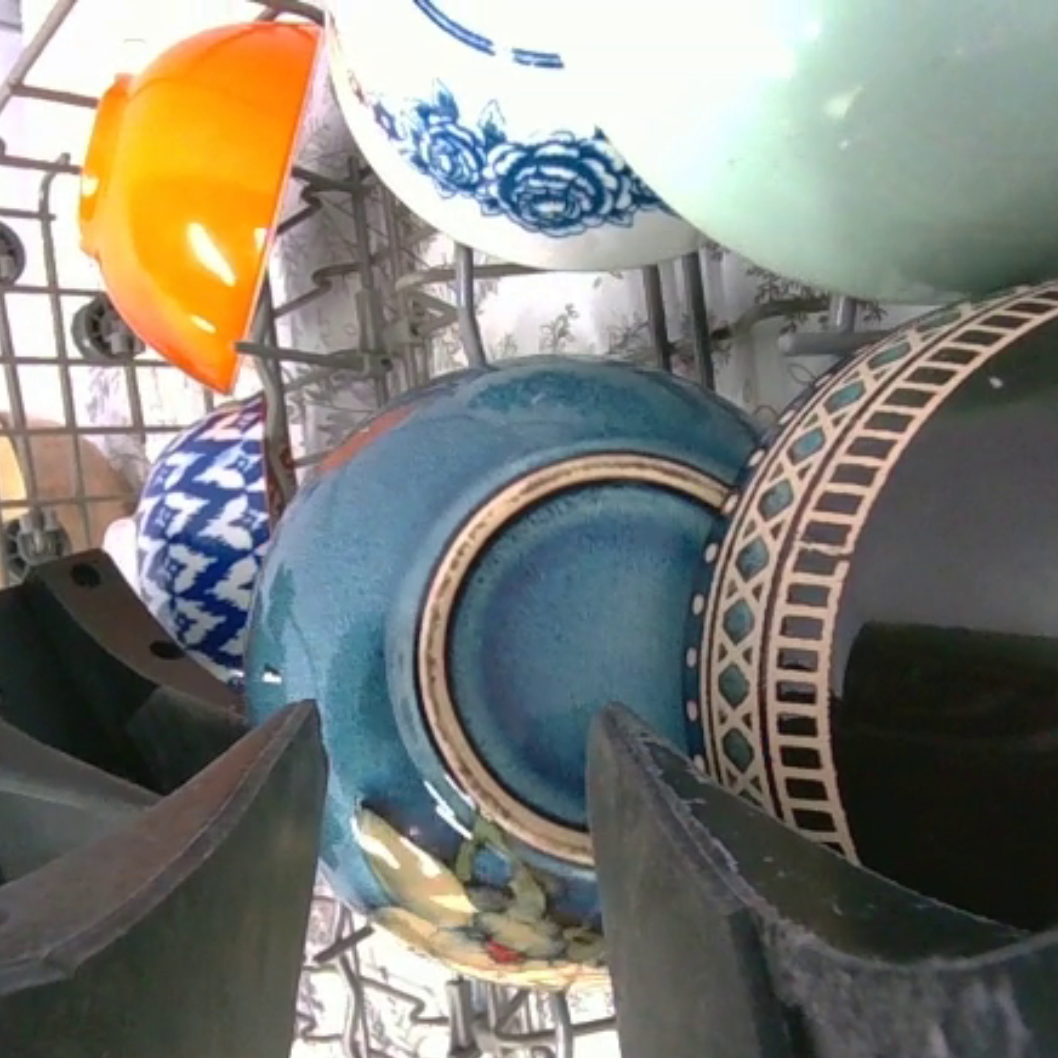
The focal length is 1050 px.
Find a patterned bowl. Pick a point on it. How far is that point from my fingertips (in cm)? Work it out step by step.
Where the fingertips would meet: at (453, 724), depth ≈ 14.9 cm
Patterned bowl: at (474, 593), depth ≈ 15.9 cm
Ahead = object depth - fingertip depth = 15.9 - 14.9 = 1.0 cm
Right of the fingertips ≈ 0.3 cm
Down from the fingertips ≈ -1.8 cm
Total distance = √(ahead² + right² + down²) = √(1.0² + 0.3² + (-1.8)²) = 2.1 cm
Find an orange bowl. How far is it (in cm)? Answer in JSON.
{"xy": [195, 127], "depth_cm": 29.2}
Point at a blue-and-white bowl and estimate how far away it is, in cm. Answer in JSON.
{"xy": [202, 510], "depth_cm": 29.1}
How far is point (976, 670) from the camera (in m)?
0.11
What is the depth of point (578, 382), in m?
0.17
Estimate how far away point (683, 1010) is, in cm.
8.2
